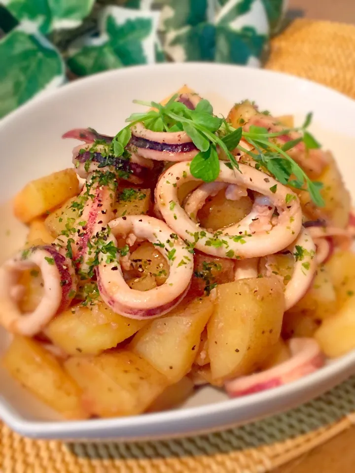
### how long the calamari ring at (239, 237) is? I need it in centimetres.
4.7 cm

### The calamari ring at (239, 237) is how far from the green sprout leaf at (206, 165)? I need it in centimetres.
2.5 cm

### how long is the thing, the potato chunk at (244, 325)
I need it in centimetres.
3.4 cm

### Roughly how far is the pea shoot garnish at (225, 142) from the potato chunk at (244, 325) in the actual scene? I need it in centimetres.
6.1 cm

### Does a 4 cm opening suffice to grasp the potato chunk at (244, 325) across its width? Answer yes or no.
Yes

